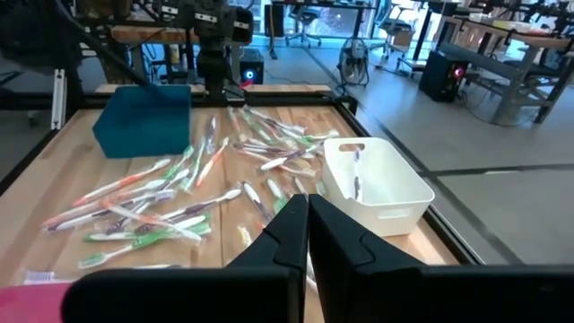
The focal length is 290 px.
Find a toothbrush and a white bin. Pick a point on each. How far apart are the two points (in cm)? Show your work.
Toothbrush: pixel (132, 178), depth ≈ 54.6 cm
White bin: pixel (389, 210), depth ≈ 43.6 cm
Gap across the image ≈ 44.5 cm
Depth gap = 54.6 - 43.6 = 11.0 cm
Distance = √(gap across the image² + depth gap²) = √(44.5² + 11.0²) = 45.8 cm
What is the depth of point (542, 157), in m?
2.412
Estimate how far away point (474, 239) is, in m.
1.608
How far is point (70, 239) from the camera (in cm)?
42.5
